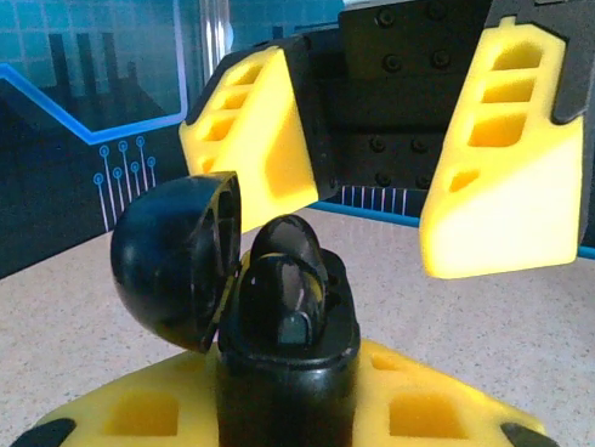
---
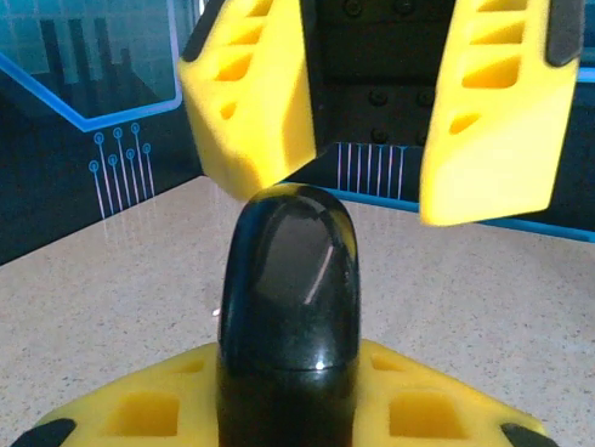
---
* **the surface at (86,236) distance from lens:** 67 centimetres
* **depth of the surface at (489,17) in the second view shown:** 10 centimetres
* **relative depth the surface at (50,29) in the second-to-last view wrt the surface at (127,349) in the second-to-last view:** 13 centimetres
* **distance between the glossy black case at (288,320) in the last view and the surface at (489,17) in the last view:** 8 centimetres
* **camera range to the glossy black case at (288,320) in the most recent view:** 6 centimetres
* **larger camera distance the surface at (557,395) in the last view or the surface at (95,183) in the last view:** the surface at (95,183) in the last view
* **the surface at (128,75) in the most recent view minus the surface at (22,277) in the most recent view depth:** 16 centimetres
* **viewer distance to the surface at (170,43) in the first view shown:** 78 centimetres
